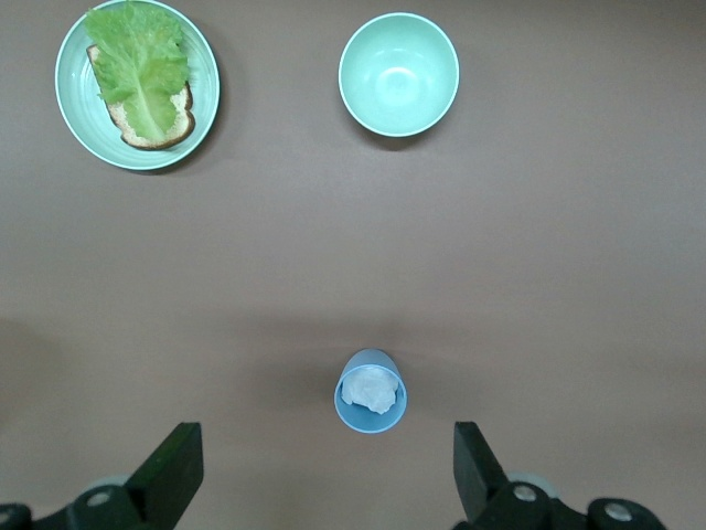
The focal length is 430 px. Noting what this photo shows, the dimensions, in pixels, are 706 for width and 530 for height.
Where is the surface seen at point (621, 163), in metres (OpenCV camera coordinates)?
(0.334, -0.133, 0.534)

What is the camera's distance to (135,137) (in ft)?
1.704

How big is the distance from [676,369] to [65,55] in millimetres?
876

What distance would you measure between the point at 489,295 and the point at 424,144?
8.31 inches

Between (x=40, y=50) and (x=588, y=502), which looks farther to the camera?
(x=588, y=502)

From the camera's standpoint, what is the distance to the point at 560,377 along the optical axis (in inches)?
22.25

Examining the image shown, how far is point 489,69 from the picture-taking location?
20.67 inches

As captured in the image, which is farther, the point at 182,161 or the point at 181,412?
the point at 181,412

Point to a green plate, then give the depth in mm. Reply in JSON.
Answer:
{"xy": [77, 123], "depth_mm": 528}

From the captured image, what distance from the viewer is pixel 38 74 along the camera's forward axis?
1.767 ft

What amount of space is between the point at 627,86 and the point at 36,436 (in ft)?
2.980

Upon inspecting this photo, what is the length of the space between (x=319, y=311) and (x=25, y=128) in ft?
1.462

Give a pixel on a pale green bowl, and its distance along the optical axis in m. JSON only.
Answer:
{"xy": [397, 75], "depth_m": 0.520}

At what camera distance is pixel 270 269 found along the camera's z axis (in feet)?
1.833

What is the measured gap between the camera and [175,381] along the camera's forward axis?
578 millimetres

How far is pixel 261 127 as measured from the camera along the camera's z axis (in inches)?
21.23

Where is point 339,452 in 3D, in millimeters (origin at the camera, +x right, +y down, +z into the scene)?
(-24, 250, 584)

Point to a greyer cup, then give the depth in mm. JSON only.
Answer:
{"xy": [373, 391], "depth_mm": 513}

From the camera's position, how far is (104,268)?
56.4cm
